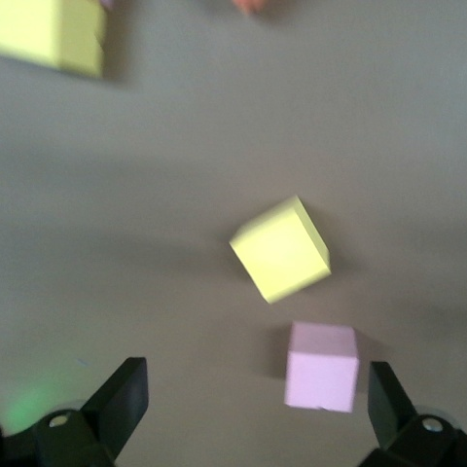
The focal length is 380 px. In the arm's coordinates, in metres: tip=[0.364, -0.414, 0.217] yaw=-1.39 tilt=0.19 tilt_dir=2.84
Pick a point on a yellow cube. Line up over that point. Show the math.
Yellow cube: at (280, 247)
Where the gripper would land: (287, 261)
Offset right in the picture ~ -0.006 m
Offset up in the picture ~ 0.013 m
Picture right, in the arm's axes = (cos(yaw), sin(yaw)) = (cos(-1.39), sin(-1.39)) = (0.180, -0.984)
Picture up, in the arm's axes = (-sin(yaw), cos(yaw)) = (0.984, 0.180)
Move = offset right * picture right + offset up * picture up = -0.006 * (0.180, -0.984) + 0.013 * (0.984, 0.180) = (0.012, 0.008) m
Target = tip + move = (0.364, -0.414) + (0.012, 0.008) = (0.376, -0.406) m
Distance to move = sqrt(0.012**2 + 0.008**2) = 0.014 m
Lined up before the move (within 0.02 m)? 0.014 < 0.02, so yes
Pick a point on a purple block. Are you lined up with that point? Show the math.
Purple block: at (323, 359)
Where the gripper would land: (287, 261)
Offset right in the picture ~ 0.032 m
Offset up in the picture ~ -0.094 m
Picture right, in the arm's axes = (cos(yaw), sin(yaw)) = (cos(-1.39), sin(-1.39)) = (0.180, -0.984)
Picture up, in the arm's axes = (-sin(yaw), cos(yaw)) = (0.984, 0.180)
Move = offset right * picture right + offset up * picture up = 0.032 * (0.180, -0.984) + (-0.094) * (0.984, 0.180) = (-0.087, -0.048) m
Target = tip + move = (0.364, -0.414) + (-0.087, -0.048) = (0.277, -0.462) m
Distance to move = sqrt((-0.087)**2 + (-0.048)**2) = 0.099 m
Lined up (within 0.02 m)? 0.099 >= 0.02, so no
